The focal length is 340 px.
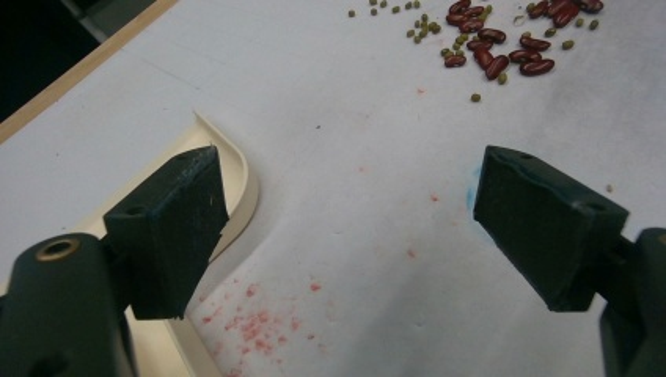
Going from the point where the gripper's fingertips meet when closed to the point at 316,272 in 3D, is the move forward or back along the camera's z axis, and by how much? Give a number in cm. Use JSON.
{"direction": "forward", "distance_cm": 5.1}

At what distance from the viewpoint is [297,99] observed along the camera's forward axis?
0.740 feet

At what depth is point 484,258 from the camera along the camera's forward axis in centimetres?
14.0

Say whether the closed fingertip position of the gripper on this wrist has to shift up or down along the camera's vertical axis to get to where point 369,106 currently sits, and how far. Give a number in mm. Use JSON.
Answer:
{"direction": "up", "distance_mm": 45}

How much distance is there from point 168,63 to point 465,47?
0.248 m

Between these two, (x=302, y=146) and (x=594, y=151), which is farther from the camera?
(x=302, y=146)

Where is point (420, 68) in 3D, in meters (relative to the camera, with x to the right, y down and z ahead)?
(0.053, -0.074, 0.208)

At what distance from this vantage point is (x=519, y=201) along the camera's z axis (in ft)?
0.289

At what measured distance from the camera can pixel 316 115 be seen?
21.3 centimetres

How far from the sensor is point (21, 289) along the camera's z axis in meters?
0.057

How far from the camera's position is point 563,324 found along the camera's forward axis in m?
0.121

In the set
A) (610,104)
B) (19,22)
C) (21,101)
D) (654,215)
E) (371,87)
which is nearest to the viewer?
(654,215)

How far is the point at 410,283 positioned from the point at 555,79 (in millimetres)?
131

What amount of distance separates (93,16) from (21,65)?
13.11 inches

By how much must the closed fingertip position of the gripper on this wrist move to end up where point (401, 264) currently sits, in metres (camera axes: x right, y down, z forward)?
(0.025, 0.038, 0.041)

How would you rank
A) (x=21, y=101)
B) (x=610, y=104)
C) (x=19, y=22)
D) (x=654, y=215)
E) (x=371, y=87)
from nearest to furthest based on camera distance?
(x=654, y=215), (x=610, y=104), (x=371, y=87), (x=19, y=22), (x=21, y=101)

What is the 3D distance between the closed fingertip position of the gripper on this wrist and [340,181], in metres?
0.074

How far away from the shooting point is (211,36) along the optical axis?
0.998ft

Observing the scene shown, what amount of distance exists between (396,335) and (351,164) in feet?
0.292

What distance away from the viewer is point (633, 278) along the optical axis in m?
0.063

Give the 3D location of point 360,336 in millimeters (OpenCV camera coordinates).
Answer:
(11, 60, 138)

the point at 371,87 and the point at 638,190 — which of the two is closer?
the point at 638,190

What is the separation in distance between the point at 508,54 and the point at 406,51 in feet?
0.198

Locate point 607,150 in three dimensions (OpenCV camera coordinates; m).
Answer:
(0.121, -0.017, 0.149)

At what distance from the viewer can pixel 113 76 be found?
0.320m

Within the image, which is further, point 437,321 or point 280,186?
point 280,186

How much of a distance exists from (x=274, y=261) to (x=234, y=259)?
2.2 centimetres
